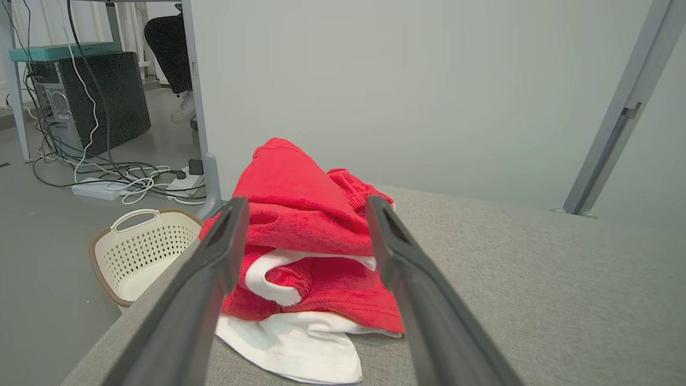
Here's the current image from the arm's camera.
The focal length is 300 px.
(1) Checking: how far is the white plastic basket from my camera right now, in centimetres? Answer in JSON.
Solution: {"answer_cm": 75.5}
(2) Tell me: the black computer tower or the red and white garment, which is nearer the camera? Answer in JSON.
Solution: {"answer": "red and white garment"}
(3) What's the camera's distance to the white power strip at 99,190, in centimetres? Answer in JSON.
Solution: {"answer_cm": 115.9}
